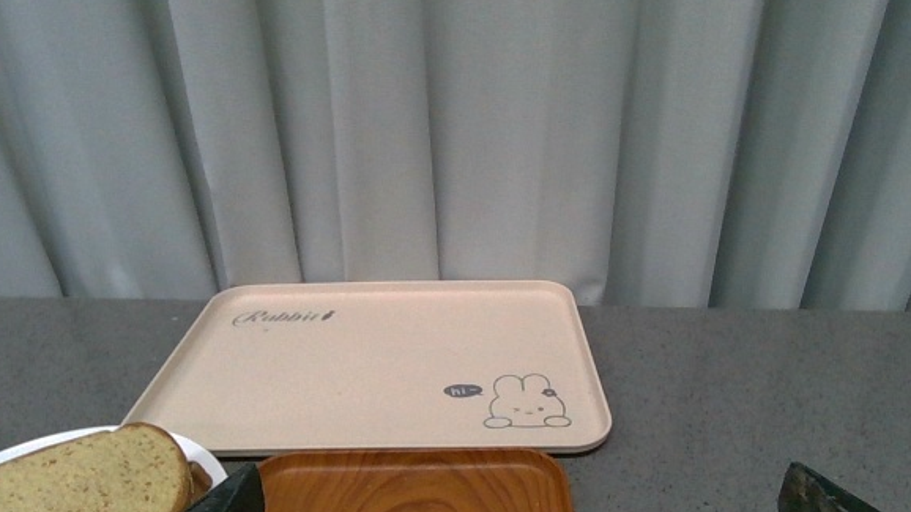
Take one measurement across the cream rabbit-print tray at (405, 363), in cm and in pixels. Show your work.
Actual span ≈ 37.6 cm
Opposite edges: (159, 370), (592, 366)
Span in the image = sqrt((592 - 159)^2 + (370 - 366)^2) = 433 px
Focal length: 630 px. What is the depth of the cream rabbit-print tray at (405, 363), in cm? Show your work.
Depth = focal length * actual span / span in the image = 630 * 37.6 / 433 = 54.7 cm
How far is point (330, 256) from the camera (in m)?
0.66
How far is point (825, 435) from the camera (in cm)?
47.4
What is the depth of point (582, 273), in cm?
65.2
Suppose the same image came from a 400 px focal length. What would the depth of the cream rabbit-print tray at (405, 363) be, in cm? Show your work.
Depth = focal length * actual span / span in the image = 400 * 37.6 / 433 = 34.7 cm
